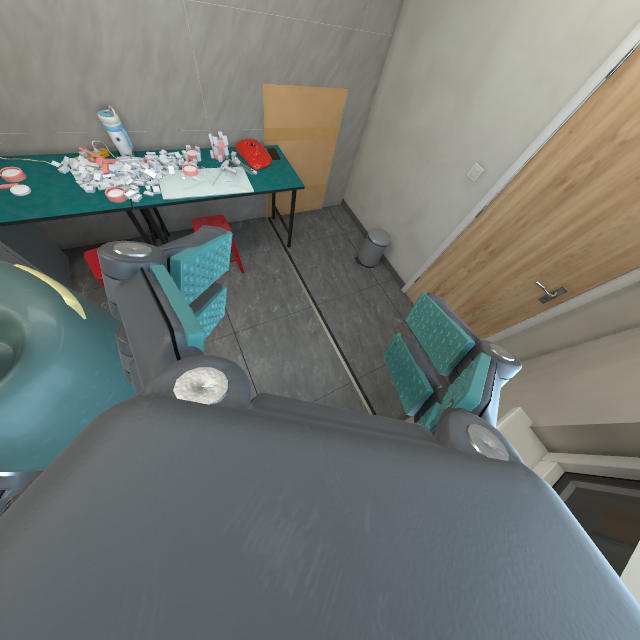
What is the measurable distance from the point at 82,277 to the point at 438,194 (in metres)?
3.055

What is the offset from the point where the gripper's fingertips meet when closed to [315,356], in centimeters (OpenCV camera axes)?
(-4.0, 33.0, 186.3)

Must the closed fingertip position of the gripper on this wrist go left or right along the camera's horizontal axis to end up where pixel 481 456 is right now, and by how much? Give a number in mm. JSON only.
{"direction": "right", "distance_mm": 30}

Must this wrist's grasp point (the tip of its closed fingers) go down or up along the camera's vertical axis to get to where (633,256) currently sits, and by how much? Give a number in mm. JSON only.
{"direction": "up", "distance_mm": 305}

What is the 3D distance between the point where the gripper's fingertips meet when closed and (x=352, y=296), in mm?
2282

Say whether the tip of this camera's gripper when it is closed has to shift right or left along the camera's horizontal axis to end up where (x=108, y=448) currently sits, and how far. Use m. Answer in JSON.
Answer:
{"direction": "left", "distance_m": 0.024}

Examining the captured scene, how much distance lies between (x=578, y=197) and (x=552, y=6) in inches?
35.36

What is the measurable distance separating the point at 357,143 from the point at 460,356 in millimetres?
2996

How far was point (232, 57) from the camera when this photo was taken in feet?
4.853

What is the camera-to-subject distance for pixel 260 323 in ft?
6.667

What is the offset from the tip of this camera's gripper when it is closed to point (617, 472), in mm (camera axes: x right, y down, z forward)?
(762, 398, 448)

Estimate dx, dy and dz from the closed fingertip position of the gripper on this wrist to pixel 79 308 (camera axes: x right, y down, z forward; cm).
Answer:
(-43.9, -1.3, 28.3)

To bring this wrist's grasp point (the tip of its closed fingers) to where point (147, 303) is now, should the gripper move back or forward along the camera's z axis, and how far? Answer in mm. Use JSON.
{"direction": "back", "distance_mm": 74}

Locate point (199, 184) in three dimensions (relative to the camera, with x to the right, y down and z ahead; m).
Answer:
(-0.858, -0.965, 1.605)

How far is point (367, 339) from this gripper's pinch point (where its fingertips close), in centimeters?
210.3

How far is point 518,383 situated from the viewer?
126.8 centimetres

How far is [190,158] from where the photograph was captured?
5.587 feet

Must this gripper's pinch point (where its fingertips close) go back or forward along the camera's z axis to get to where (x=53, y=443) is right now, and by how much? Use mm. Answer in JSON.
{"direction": "forward", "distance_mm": 250}

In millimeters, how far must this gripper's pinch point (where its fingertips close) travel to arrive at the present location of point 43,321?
502

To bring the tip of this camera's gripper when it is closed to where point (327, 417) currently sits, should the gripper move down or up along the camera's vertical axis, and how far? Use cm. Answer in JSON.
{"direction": "down", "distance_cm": 2.7}
